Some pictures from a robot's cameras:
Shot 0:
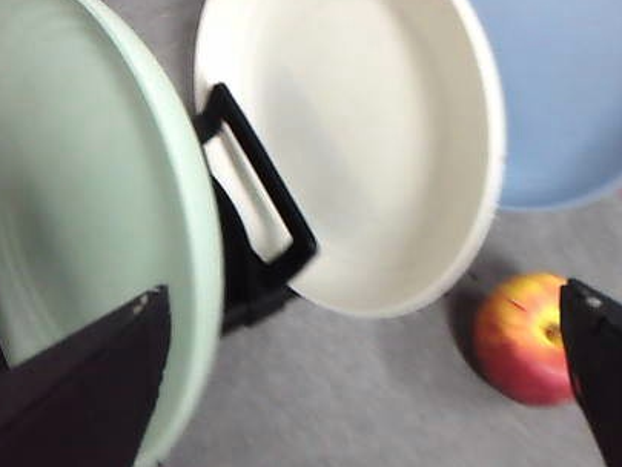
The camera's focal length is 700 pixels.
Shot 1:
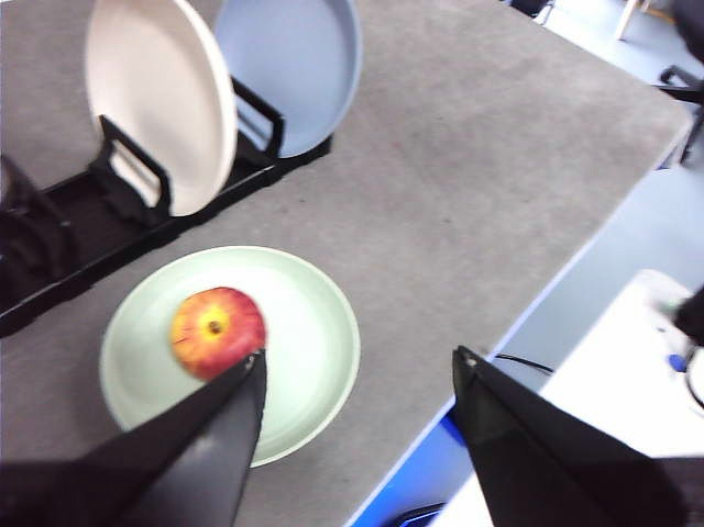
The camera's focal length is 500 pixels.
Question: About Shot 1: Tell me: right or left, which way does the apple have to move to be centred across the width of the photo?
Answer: right

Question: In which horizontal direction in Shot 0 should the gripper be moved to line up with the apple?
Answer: right

